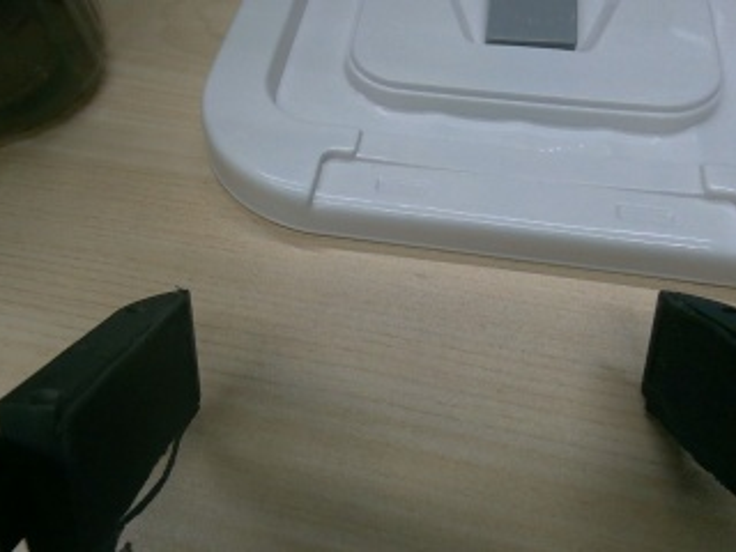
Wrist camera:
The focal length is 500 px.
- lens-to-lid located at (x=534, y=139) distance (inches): 5.0
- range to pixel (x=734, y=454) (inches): 2.7
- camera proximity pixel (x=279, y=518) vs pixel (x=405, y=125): pixel (x=279, y=518)
